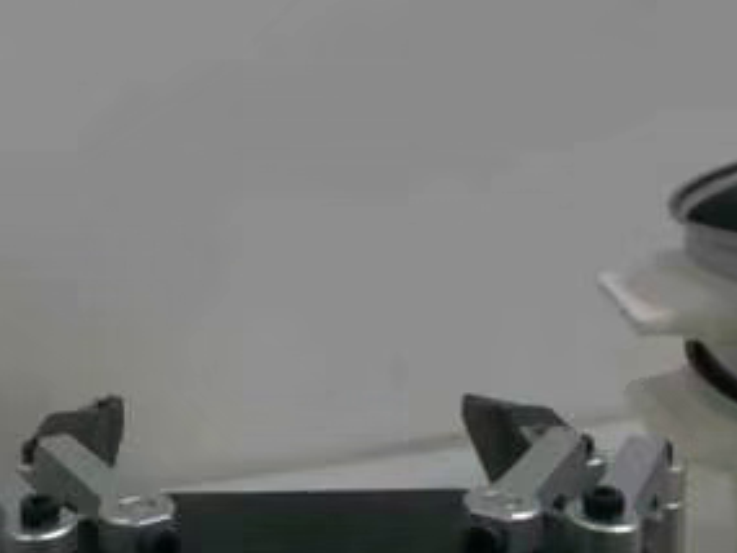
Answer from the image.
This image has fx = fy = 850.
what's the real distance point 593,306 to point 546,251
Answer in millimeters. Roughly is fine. 57 mm
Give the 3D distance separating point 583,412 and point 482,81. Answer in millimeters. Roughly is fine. 279 mm
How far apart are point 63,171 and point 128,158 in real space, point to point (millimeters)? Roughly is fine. 59 mm
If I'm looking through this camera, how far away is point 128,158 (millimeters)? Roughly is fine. 690 mm
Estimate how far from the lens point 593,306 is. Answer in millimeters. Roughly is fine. 708 mm
